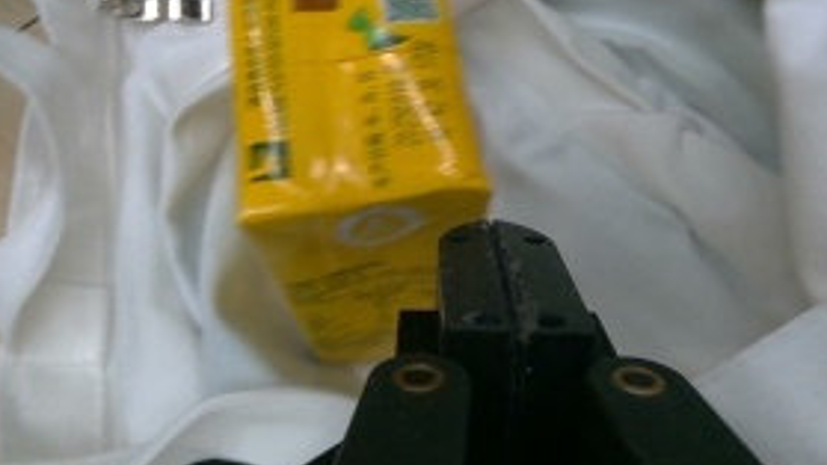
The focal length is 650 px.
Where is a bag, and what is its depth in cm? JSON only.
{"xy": [789, 34], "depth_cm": 14.3}
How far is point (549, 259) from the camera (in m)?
0.093
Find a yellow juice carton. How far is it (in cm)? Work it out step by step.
Location: (363, 179)
Edges: (240, 147), (471, 126)
Size in the image = √((471 − 240)² + (147 − 126)²) = 232 px
Real size ≈ 3.6 cm
Distance from the camera = focal length × real size / size in the image = 650 × 3.6 / 232 = 10.1 cm
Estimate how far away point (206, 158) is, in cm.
18.3
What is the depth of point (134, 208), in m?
0.178
